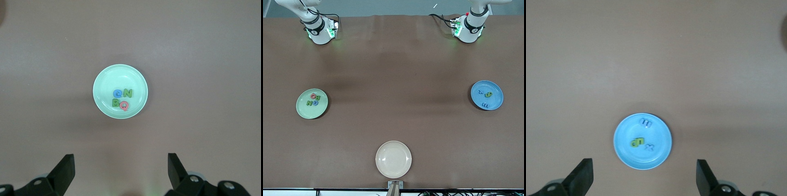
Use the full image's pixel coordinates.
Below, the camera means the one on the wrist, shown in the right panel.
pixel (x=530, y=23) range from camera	24.3 inches.
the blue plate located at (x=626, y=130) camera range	24.4 inches.
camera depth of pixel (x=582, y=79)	24.5 inches.
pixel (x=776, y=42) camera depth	23.6 inches.
